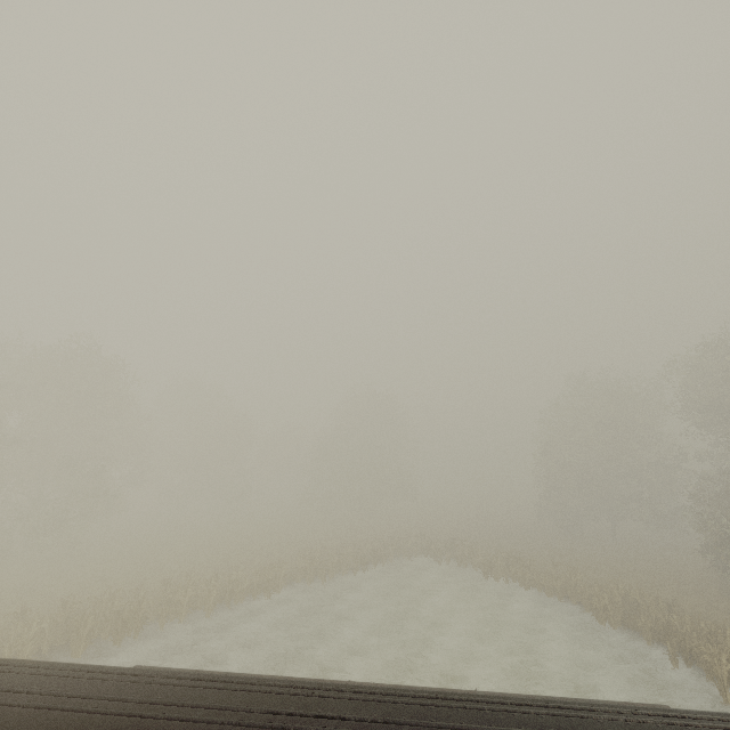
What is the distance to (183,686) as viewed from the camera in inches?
191

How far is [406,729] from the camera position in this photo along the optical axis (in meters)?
4.06

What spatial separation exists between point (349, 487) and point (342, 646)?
31.6 m

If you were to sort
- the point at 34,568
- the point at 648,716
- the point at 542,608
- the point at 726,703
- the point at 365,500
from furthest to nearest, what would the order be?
1. the point at 365,500
2. the point at 34,568
3. the point at 542,608
4. the point at 726,703
5. the point at 648,716

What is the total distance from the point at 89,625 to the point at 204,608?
19.2 feet

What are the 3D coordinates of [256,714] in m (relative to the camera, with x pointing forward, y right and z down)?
(4.24, -1.26, 4.06)

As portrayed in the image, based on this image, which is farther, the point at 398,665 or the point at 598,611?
the point at 598,611

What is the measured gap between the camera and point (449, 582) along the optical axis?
2697 centimetres

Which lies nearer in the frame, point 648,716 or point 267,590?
point 648,716

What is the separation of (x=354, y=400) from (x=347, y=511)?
16281 millimetres

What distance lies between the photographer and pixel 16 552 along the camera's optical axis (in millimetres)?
28406

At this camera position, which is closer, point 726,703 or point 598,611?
point 726,703

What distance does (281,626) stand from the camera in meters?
19.2

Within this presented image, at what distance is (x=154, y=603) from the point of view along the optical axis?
19.2 m

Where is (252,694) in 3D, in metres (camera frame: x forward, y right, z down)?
(4.73, -1.46, 4.26)

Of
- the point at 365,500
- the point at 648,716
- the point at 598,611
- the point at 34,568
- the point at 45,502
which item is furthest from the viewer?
the point at 365,500

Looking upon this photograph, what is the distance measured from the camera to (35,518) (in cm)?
2741
